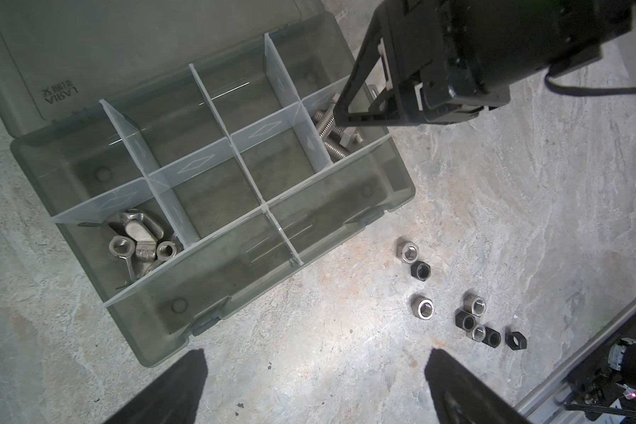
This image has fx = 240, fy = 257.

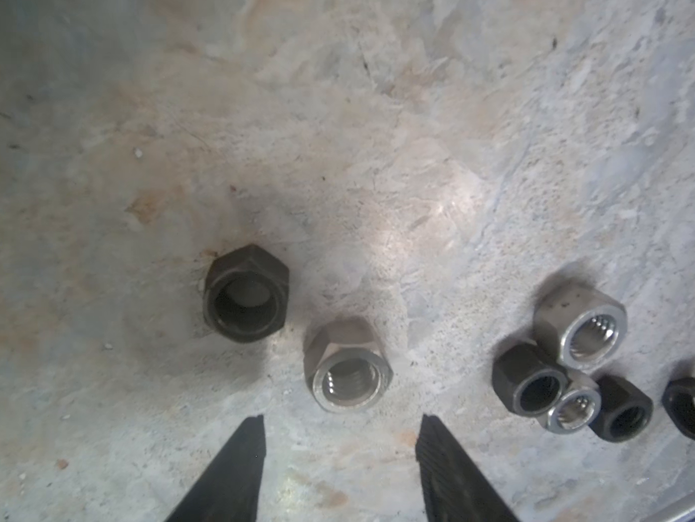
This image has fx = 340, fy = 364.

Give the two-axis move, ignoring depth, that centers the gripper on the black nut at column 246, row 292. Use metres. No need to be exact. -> left 0.02, up 0.04
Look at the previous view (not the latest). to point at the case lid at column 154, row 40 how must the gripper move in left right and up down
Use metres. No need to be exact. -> left 0.16, up 0.14
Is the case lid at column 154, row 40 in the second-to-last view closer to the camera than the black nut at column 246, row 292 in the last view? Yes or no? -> no
